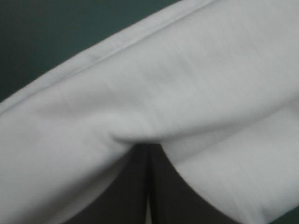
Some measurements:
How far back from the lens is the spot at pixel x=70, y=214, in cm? Looking through the camera, the spot at pixel x=70, y=214 is about 11.6cm away.
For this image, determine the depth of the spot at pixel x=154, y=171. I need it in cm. The spot at pixel x=154, y=171 is at a depth of 8.9cm.
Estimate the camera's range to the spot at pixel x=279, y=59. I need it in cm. Looking through the camera, the spot at pixel x=279, y=59 is about 11.9cm away.
